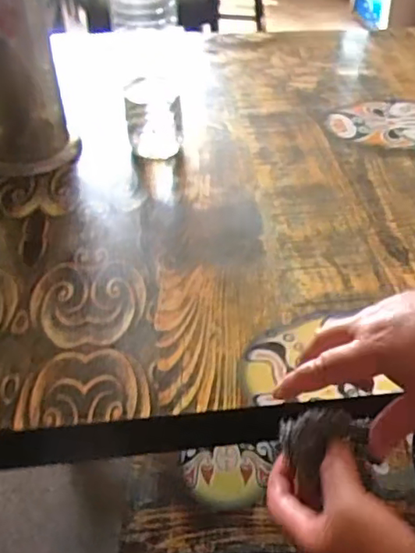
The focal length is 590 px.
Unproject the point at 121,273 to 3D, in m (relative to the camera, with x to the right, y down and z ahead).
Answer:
(-0.074, -0.002, 0.518)

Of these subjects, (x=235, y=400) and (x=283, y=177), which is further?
(x=283, y=177)

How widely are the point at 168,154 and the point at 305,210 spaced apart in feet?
0.580

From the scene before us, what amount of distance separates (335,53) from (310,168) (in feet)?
1.078

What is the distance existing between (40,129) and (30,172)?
8.7 centimetres

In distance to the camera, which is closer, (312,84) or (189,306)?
(189,306)

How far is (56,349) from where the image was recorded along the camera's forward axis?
0.455 m

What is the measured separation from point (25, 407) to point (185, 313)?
0.464 ft

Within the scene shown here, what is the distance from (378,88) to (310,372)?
0.569 m

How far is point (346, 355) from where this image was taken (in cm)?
34.2

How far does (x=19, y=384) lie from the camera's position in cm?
43.1

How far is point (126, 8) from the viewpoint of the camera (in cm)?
251.5

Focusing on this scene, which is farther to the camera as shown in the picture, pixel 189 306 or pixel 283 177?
pixel 283 177

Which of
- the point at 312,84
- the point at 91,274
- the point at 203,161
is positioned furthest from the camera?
the point at 312,84

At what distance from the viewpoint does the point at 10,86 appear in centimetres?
68.0

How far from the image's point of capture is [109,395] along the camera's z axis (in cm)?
42.2

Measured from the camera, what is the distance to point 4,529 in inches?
43.23

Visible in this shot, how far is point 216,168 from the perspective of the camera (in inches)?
25.41

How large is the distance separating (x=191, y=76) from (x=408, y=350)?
611 millimetres

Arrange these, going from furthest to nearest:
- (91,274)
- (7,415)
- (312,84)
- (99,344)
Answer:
1. (312,84)
2. (91,274)
3. (99,344)
4. (7,415)

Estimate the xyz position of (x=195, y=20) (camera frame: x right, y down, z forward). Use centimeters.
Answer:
(-4.8, -108.1, 255.5)

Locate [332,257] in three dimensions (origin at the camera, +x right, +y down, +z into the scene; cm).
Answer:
(11.4, -1.8, 53.3)

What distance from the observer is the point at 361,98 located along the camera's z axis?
770 mm
